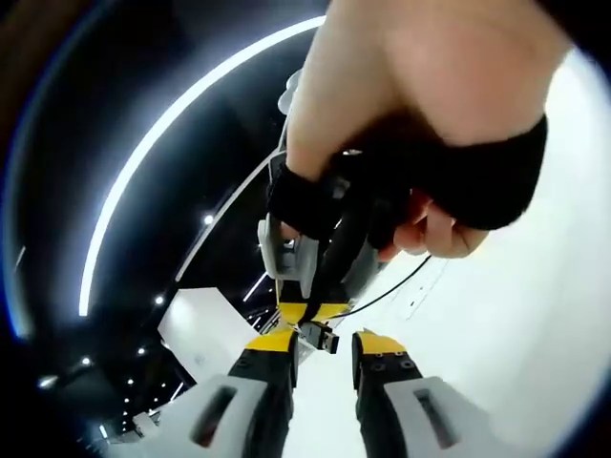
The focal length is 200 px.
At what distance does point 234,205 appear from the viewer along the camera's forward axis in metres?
3.023

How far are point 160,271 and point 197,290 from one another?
2.366 feet

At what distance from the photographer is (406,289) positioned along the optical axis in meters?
0.424

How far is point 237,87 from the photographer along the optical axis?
1713 mm

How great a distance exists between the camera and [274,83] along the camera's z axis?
205.2 centimetres

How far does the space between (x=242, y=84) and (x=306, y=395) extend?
2.701 metres

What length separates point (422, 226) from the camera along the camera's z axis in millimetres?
88

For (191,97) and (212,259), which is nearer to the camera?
(191,97)

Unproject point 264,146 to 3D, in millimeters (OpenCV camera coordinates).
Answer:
(-878, -1370, 2838)

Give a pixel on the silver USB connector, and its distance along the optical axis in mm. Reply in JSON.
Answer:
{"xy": [321, 335], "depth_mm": 124}

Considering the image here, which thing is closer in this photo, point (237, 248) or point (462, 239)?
point (462, 239)

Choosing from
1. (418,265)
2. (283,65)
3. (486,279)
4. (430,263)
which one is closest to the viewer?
(486,279)

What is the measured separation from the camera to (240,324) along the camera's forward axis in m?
2.860

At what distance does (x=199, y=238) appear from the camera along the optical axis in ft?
9.020

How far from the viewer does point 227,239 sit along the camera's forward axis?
3352 mm

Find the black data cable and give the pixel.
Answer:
[391,290]

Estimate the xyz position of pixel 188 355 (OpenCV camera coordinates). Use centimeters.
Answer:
(-195.2, 177.6, 207.4)

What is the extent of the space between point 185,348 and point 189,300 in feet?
2.540

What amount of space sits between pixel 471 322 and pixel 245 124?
286.0 cm
